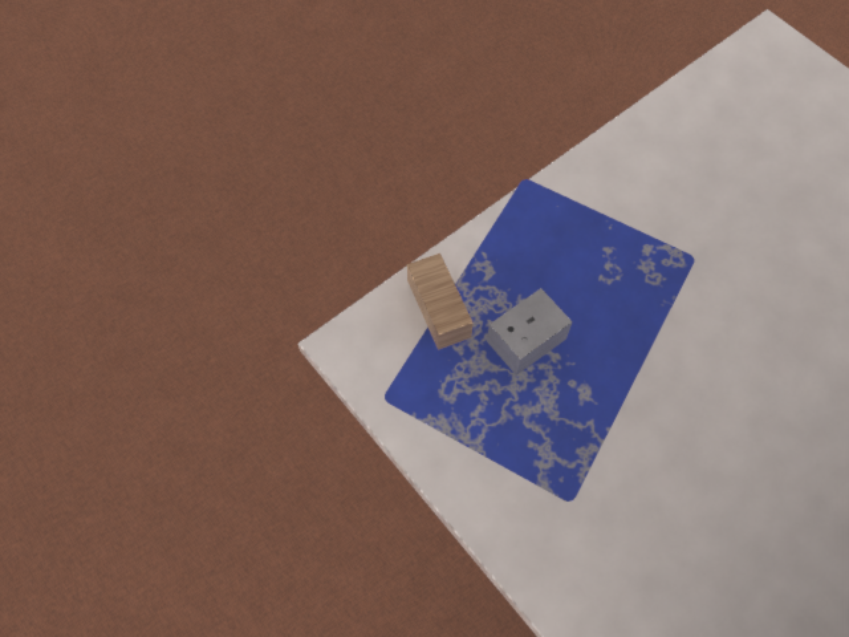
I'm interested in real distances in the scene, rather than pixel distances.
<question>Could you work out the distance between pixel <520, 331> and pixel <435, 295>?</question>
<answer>About 12.3cm</answer>
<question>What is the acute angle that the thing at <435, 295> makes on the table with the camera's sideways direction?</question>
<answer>About 68°</answer>
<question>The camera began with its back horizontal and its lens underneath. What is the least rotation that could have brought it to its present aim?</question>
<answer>About 26°</answer>
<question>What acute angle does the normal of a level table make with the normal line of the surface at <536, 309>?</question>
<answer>About 0°</answer>
